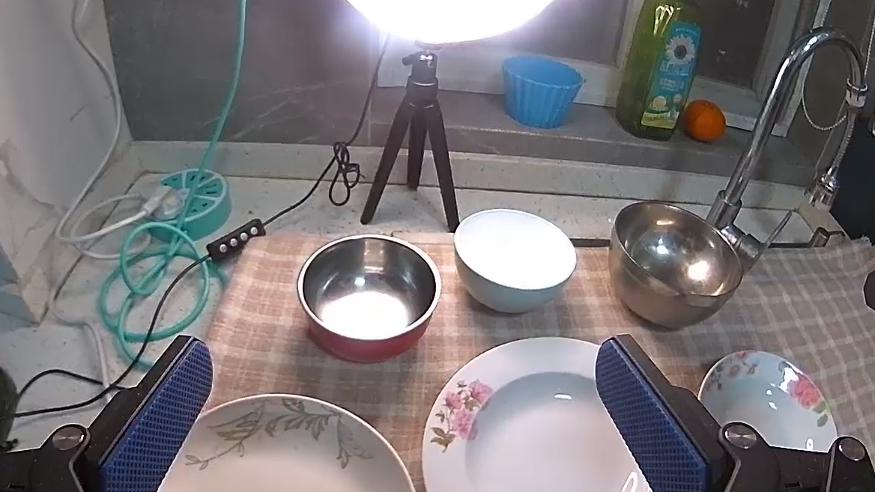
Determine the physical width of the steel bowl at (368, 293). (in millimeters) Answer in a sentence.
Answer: The width of the steel bowl at (368, 293) is 110 millimeters.
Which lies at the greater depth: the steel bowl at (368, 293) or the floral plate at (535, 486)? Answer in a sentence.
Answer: Looking at the steel bowl at (368, 293) and the floral plate at (535, 486), the one further back is the steel bowl.
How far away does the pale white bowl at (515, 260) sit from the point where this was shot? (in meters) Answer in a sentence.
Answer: Looking through the camera, the pale white bowl at (515, 260) is about 0.377 meters away.
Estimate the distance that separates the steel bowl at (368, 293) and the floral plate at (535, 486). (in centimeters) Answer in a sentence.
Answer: The straight-line distance between the steel bowl at (368, 293) and the floral plate at (535, 486) is 21.1 centimeters.
